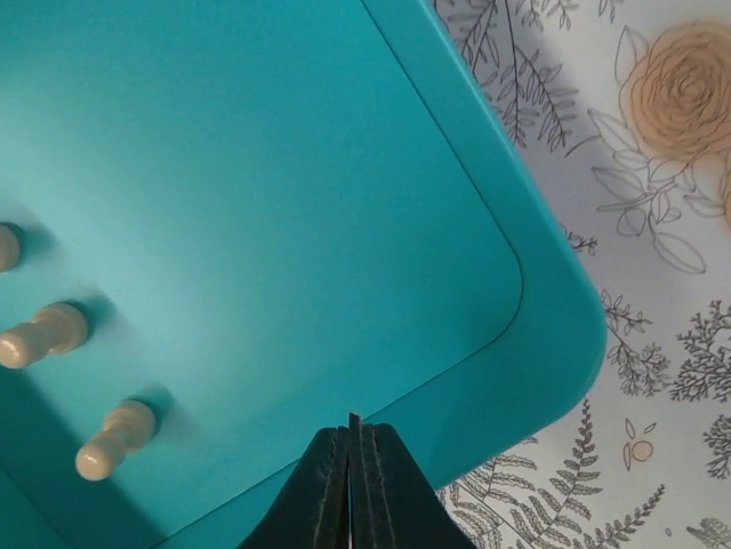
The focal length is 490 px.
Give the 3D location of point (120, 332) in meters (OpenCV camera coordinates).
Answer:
(-0.080, 0.019, 0.157)

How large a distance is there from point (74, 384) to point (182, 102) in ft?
0.325

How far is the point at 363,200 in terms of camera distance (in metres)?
0.151

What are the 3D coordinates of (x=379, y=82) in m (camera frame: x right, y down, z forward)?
(0.004, -0.057, 0.146)

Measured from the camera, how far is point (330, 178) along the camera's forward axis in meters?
0.150

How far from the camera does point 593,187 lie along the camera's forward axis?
0.503 ft

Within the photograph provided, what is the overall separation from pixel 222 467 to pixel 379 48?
0.144 meters

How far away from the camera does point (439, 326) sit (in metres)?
0.158

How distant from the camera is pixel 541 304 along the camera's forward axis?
0.140 meters

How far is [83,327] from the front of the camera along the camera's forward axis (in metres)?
0.153

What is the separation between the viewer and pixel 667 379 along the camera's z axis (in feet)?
0.539

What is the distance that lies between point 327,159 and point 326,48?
0.032m

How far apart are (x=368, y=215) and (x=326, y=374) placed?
5.3cm

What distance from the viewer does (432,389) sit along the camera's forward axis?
0.158m

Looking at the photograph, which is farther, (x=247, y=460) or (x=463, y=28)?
(x=247, y=460)

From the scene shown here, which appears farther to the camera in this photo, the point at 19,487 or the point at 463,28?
the point at 19,487
